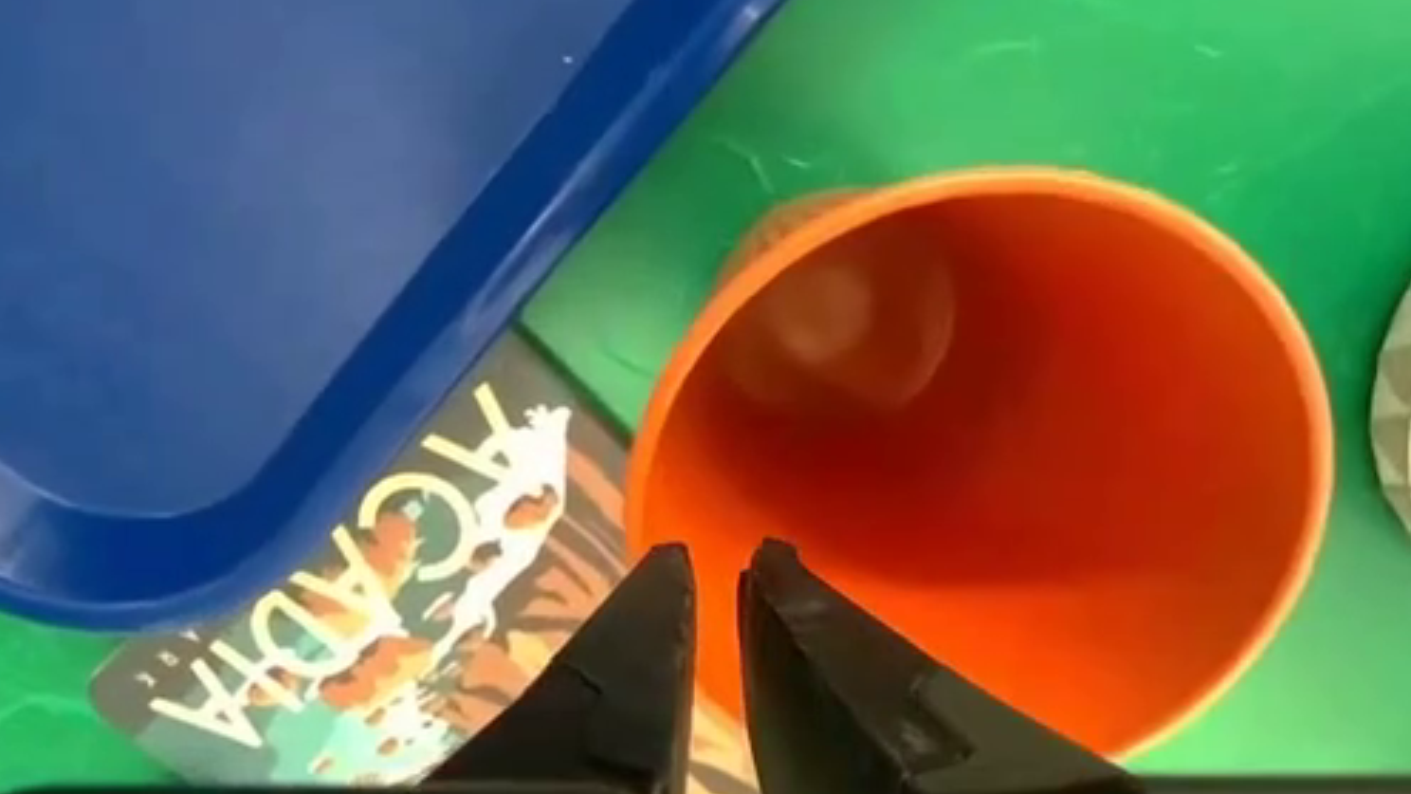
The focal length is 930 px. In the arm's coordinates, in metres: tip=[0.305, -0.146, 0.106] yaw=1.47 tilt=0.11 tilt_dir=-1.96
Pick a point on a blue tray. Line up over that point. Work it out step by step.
Blue tray: at (177, 177)
Going straight down, the gripper lands at: (740, 372)
Error right in the image ≈ -0.123 m
Error up in the image ≈ 0.042 m
Image right, in the arm's axes = (cos(yaw), sin(yaw)) = (cos(1.47), sin(1.47)) = (0.101, 0.995)
Image up, in the arm's axes = (-sin(yaw), cos(yaw)) = (-0.995, 0.101)
Move = error right × image right + error up × image up = -0.123 × (0.101, 0.995) + 0.042 × (-0.995, 0.101) = (-0.054, -0.118) m
New position = tip + move = (0.305, -0.146) + (-0.054, -0.118) = (0.251, -0.264) m
Length of the move = √((-0.054)² + (-0.118)²) = 0.130 m
Already lined up (within 0.02 m)? 0.130 ≥ 0.02, so no
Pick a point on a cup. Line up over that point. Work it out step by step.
Cup: at (985, 399)
Going straight down, the gripper lands at: (740, 372)
Error right in the image ≈ 0.048 m
Error up in the image ≈ 0.002 m
Image right, in the arm's axes = (cos(yaw), sin(yaw)) = (cos(1.47), sin(1.47)) = (0.101, 0.995)
Image up, in the arm's axes = (-sin(yaw), cos(yaw)) = (-0.995, 0.101)
Move = error right × image right + error up × image up = 0.048 × (0.101, 0.995) + 0.002 × (-0.995, 0.101) = (0.003, 0.048) m
New position = tip + move = (0.305, -0.146) + (0.003, 0.048) = (0.308, -0.098) m
Length of the move = √(0.003² + 0.048²) = 0.048 m
Already lined up (within 0.02 m)? 0.048 ≥ 0.02, so no
